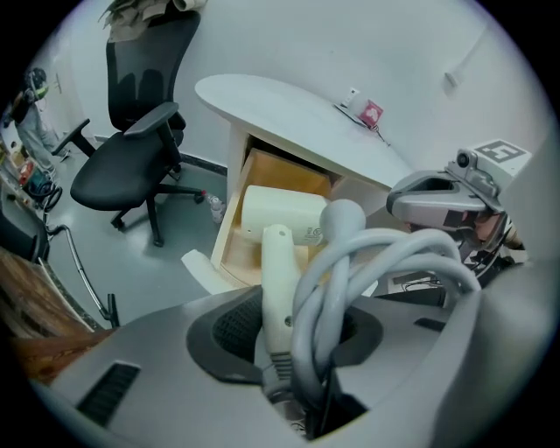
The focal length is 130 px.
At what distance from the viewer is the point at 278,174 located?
0.35m

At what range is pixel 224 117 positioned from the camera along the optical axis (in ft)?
0.41

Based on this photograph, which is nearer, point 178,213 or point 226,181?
point 178,213

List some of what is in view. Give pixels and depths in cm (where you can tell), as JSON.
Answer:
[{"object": "drawer", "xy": [238, 249], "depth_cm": 28.4}, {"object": "grey coiled cord", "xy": [376, 263]}]

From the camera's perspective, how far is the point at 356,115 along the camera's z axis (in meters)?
0.48

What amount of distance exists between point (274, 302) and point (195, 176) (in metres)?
1.11

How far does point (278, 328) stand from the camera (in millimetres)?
85

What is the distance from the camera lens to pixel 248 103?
15.1 centimetres

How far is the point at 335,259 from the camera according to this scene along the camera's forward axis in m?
0.07

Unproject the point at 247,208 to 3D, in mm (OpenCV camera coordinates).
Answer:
(-36, -15, 137)

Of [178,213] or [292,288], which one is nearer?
[292,288]

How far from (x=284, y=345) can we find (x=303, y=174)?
35.0 cm

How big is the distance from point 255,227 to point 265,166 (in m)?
0.24

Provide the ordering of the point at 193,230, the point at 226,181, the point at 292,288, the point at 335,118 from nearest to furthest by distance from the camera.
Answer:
the point at 292,288, the point at 335,118, the point at 193,230, the point at 226,181

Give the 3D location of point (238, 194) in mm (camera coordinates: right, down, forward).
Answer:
(-77, -51, 231)

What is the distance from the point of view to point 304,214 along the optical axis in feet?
0.47

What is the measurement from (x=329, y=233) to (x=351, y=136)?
0.28 meters

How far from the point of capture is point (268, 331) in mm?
87
